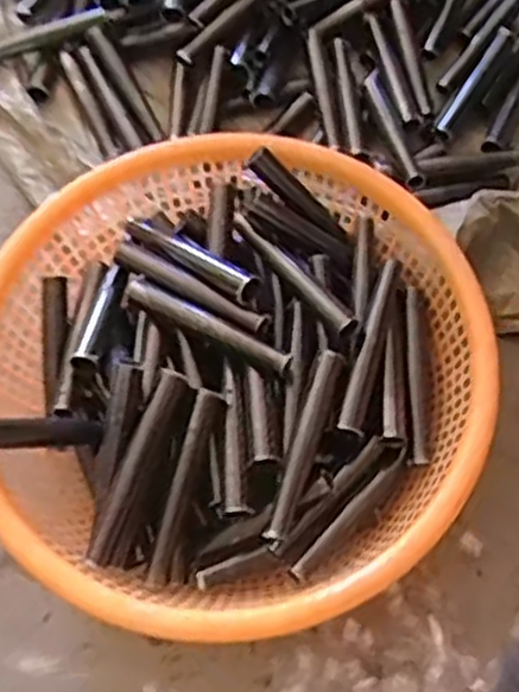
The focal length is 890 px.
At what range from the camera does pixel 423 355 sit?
0.75 metres

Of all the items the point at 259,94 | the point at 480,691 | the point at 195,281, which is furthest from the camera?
the point at 259,94

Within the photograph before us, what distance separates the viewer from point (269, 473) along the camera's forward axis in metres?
0.70

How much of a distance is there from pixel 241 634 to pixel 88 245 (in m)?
0.37

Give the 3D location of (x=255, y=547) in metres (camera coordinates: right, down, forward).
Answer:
(-0.002, 0.152, 0.686)

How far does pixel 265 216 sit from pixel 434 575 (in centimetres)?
32.6

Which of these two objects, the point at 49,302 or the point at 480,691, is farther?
the point at 49,302

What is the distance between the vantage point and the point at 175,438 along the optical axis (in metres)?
0.70

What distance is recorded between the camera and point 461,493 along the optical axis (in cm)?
63.3

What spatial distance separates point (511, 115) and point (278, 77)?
9.51 inches

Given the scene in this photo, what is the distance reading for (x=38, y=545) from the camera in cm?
64.0

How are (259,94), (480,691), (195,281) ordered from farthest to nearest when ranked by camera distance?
1. (259,94)
2. (195,281)
3. (480,691)

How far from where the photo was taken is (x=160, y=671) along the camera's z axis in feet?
2.38

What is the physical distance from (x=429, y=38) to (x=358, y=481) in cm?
51.6

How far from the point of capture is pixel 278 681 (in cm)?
70.6

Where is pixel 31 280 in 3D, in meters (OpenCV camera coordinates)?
(-0.191, -0.055, 0.755)

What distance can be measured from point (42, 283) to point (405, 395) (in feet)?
1.04

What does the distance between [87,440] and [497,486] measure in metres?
0.34

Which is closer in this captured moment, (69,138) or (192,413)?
(192,413)

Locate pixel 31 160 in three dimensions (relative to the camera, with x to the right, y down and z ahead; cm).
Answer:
(-23.0, -18.7, 90.1)

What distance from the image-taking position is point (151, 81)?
0.93 meters

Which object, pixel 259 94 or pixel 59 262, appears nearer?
pixel 59 262

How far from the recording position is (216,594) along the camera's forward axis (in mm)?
687
